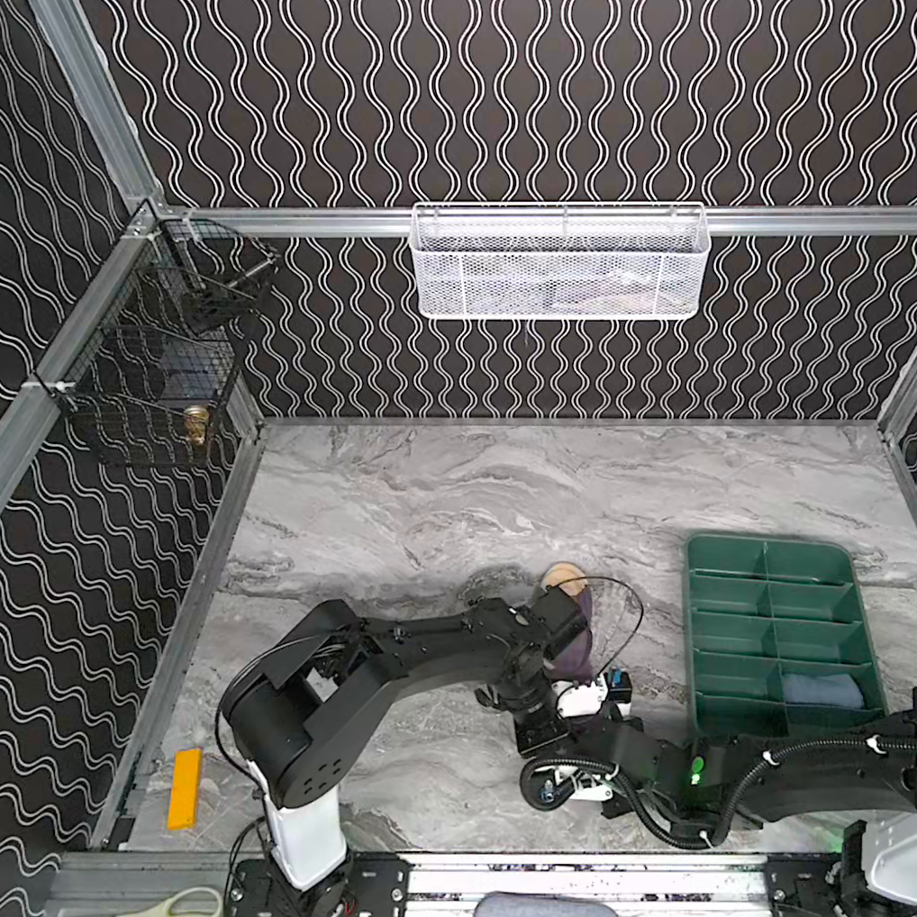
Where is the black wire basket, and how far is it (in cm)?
(151, 380), 94.8 cm
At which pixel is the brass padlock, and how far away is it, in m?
(196, 418), 0.834 m
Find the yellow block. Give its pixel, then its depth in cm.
(183, 801), 82.1 cm
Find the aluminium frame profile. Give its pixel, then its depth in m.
(136, 168), 0.877 m
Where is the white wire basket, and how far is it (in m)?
(463, 258), 0.872 m
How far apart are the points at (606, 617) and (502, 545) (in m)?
0.202
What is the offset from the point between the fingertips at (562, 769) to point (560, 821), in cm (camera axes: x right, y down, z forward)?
-0.3, 4.9, -3.2
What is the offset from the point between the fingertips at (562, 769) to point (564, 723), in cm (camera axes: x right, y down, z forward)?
-0.1, -8.1, -6.8
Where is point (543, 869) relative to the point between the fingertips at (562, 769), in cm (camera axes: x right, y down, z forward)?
-2.4, 9.2, -6.1
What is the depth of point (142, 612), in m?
0.941
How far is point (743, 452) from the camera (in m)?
1.189
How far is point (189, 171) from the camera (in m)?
0.912
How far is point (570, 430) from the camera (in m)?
1.229
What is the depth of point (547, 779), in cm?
73.2
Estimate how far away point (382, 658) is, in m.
0.491
